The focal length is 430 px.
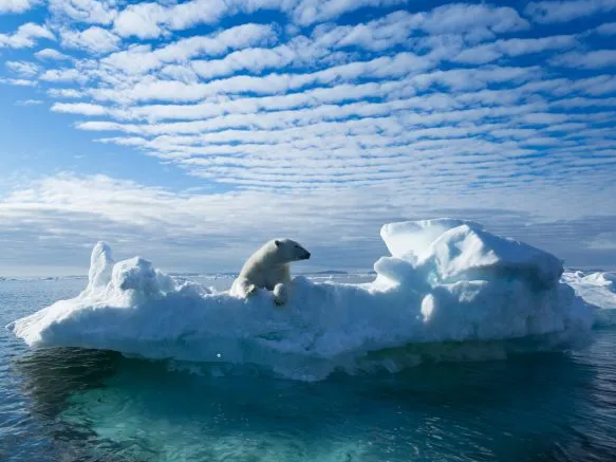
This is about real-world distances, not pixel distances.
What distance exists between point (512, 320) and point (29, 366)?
61.5 ft

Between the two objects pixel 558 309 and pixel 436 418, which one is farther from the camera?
pixel 558 309

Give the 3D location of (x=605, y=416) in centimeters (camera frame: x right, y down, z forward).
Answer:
(724, 465, 1109)

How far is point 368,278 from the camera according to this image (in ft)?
167

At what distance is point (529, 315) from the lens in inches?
696

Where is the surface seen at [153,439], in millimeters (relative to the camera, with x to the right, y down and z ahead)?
(-3412, 4626, 8859)

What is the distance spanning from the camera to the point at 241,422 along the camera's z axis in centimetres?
996

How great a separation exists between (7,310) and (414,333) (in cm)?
4308

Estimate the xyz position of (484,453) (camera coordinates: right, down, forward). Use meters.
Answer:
(3.49, 4.53, 8.75)

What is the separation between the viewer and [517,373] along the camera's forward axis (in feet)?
51.6

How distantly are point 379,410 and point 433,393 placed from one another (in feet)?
8.45

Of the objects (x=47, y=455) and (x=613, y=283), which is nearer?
(x=47, y=455)

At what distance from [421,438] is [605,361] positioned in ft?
42.3

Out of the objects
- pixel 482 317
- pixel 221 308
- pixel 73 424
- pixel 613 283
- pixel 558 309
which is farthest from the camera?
pixel 613 283

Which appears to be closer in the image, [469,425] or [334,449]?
[334,449]

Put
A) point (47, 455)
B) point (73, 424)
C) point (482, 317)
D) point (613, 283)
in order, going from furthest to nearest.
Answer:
point (613, 283) > point (482, 317) > point (73, 424) > point (47, 455)

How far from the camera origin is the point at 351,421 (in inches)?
403

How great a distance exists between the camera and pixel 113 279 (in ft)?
44.8

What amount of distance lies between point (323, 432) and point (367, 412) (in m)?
1.87

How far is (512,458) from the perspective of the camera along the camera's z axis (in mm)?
8529

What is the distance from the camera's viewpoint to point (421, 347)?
17.0m

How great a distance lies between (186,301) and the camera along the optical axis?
1380 cm

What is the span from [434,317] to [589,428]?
5920mm
